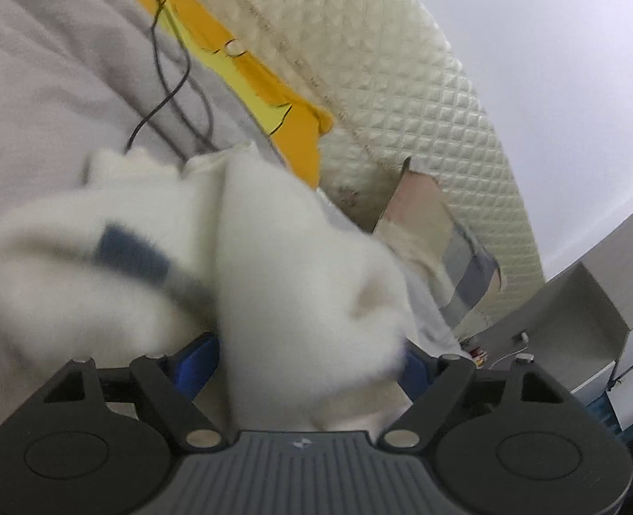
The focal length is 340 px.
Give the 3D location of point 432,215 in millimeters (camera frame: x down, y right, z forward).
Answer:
(-113, 309, 857)

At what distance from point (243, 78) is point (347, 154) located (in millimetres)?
437

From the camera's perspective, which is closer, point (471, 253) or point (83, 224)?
point (83, 224)

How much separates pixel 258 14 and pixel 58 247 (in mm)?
765

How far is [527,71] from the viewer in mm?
834

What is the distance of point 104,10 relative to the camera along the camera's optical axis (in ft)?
0.702

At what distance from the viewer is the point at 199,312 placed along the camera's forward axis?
14.4 cm

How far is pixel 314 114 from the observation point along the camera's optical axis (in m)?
0.725

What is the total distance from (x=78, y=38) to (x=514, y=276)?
60.97 inches

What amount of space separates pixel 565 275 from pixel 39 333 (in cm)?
194.9

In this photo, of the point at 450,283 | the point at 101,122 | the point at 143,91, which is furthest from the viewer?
the point at 450,283

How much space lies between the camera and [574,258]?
1447 mm

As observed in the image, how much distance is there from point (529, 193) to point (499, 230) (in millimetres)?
233

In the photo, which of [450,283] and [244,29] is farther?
[450,283]

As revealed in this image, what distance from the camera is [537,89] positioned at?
874mm

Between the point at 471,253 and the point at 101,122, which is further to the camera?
the point at 471,253

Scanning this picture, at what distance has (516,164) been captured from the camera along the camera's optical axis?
1.047 m

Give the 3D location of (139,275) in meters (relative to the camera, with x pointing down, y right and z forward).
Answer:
(0.007, -0.073, 0.125)

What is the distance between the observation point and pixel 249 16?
0.623 meters

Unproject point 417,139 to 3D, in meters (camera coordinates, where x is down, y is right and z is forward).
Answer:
(-0.333, 0.286, 0.880)

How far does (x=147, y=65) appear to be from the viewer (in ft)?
0.856

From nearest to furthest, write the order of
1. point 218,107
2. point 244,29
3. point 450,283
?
point 218,107
point 244,29
point 450,283

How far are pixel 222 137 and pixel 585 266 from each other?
181.3cm
